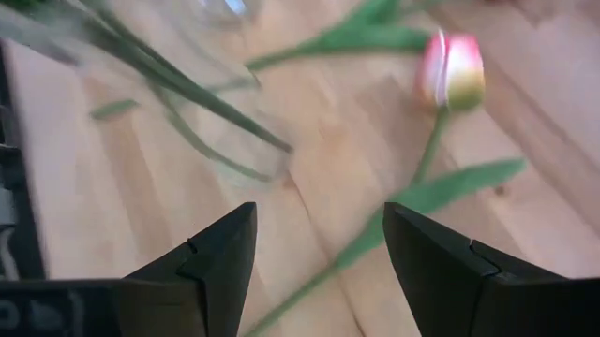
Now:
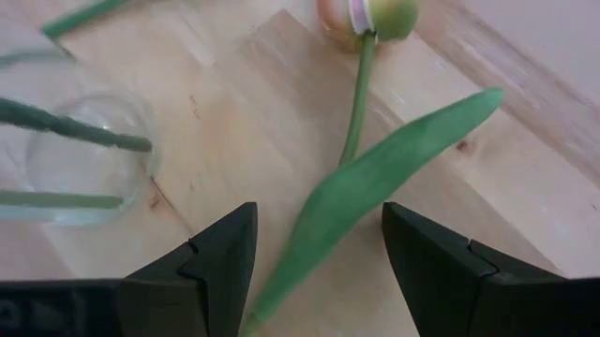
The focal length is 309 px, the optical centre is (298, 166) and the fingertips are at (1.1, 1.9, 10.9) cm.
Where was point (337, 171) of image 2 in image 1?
[406, 190]
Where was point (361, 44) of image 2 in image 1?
[439, 110]
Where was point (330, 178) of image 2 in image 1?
[401, 193]
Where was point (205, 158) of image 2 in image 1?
[322, 164]
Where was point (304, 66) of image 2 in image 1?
[397, 117]
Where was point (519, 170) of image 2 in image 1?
[539, 216]
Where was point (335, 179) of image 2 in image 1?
[405, 193]
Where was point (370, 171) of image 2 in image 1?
[429, 193]
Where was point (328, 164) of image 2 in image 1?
[402, 183]
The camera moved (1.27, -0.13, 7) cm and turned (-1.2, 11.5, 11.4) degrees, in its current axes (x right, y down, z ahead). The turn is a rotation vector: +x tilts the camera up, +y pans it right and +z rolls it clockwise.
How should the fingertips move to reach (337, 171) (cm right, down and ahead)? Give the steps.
In image 1: (406, 190)
Lens distortion: small
Without the rotation = (406, 190) rotated by (1.2, -11.5, -11.4) degrees = (342, 168)
Parallax in x = 342 - 337 = 5 px, too small to triangulate
Depth ≈ 10.9 cm
Right of the camera = (x - centre x) * depth / focal length = (337 - 298) * 10.9 / 309 = 1.4 cm
Down from the camera = (y - centre y) * depth / focal length = (171 - 166) * 10.9 / 309 = 0.2 cm
Offset = (right, down, depth) - fingertips = (1.4, 0.2, 10.9) - (1.1, 1.9, 10.9) = (0.3, -1.7, 0.0) cm
Between the fingers? maybe
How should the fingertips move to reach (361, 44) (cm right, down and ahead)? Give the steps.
In image 1: (439, 110)
Lens distortion: small
Without the rotation = (439, 110) rotated by (1.2, -11.5, -11.4) degrees = (357, 88)
Parallax in y = 88 - 44 = 44 px
Pixels from centre = 88 - 166 = -78 px
Depth = (focal length * move down - pixels from centre * move ahead) / parallax = (309 * (-0.13) - (-78) * 7) / 44 = (-40.17 - (-546)) / 44 = 505.83 / 44 = 11.5 cm
Right of the camera = (x - centre x) * depth / focal length = (361 - 298) * 11.5 / 309 = 2.3 cm
Down from the camera = (y - centre y) * depth / focal length = (44 - 166) * 11.5 / 309 = -4.5 cm
Offset = (right, down, depth) - fingertips = (2.3, -4.5, 11.5) - (1.1, 1.9, 10.9) = (1.2, -6.4, 0.6) cm
Between the fingers? no
